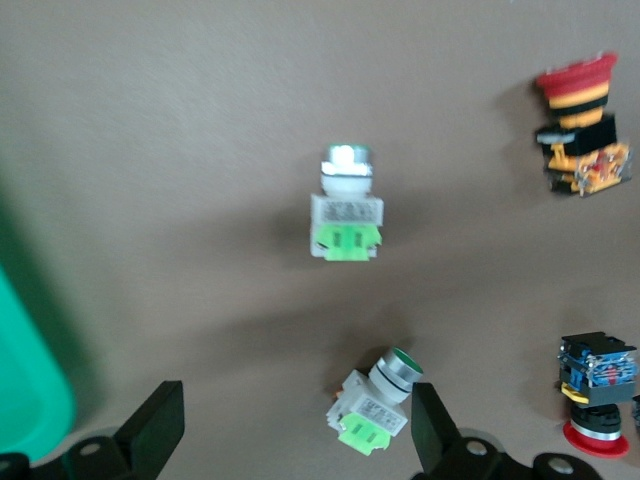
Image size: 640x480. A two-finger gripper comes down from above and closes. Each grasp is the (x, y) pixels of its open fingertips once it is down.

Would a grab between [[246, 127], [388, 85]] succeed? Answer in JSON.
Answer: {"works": false, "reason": "misses"}

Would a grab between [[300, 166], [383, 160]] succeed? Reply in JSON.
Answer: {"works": true}

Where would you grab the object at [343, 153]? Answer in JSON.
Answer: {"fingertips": [[290, 200], [389, 200]]}

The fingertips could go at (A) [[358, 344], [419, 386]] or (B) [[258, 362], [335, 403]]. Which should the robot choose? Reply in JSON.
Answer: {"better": "A", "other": "finger_hits_object"}

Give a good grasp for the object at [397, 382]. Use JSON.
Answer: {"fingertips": [[340, 368], [408, 411]]}

